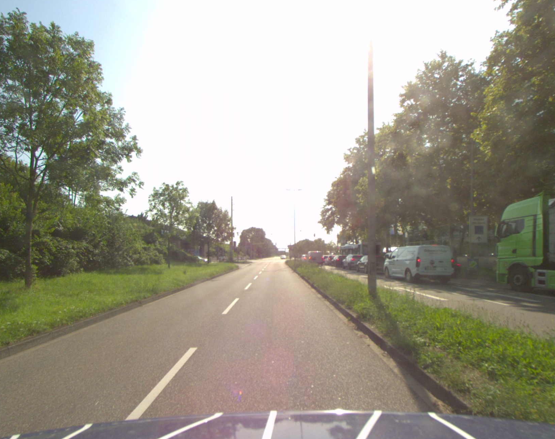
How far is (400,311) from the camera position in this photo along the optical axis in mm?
6550

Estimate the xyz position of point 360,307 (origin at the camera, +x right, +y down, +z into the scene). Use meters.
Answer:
(2.05, 2.20, 7.45)

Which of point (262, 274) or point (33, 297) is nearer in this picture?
point (33, 297)

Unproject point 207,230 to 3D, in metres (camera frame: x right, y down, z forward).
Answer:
(-10.08, 1.74, 43.96)

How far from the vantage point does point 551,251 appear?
10977 mm

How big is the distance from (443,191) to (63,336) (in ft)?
94.2

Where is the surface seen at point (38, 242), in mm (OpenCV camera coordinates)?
(-10598, 1045, 13482)

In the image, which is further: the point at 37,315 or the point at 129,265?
the point at 129,265

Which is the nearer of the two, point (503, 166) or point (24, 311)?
point (24, 311)

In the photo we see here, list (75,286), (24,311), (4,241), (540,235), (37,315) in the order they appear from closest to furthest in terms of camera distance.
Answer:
(37,315), (24,311), (540,235), (75,286), (4,241)

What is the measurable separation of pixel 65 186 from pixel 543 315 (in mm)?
15413

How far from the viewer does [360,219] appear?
4261 cm

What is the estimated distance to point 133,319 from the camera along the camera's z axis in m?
8.13

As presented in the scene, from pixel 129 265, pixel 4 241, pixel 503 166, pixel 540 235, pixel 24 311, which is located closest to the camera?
pixel 24 311

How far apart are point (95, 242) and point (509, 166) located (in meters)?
22.3

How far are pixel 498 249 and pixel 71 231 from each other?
2157 centimetres

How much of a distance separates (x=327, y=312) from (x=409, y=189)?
18.8m

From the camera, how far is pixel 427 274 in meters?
14.6

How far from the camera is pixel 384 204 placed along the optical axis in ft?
83.8

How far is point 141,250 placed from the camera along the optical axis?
28.6 meters

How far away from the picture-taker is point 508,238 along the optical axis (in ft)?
43.1

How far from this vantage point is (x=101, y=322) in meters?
7.49

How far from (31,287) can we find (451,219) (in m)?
27.8
